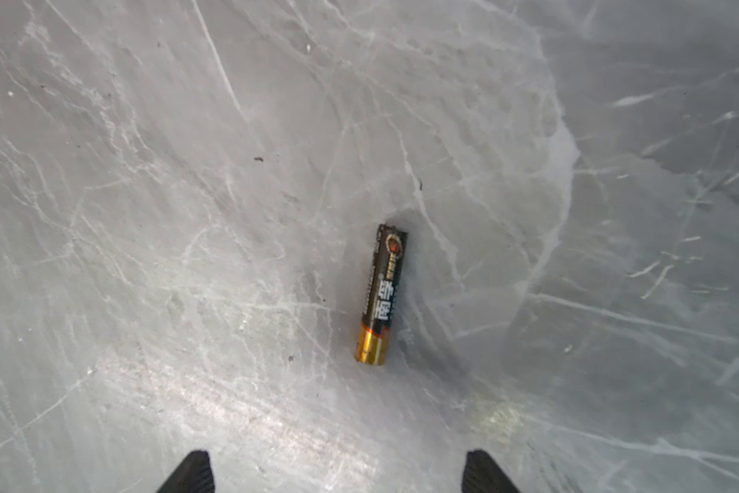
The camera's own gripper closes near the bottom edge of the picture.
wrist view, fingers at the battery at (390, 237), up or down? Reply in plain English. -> Up in the wrist-cam view.
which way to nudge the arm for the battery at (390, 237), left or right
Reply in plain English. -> It's right for the battery at (390, 237).
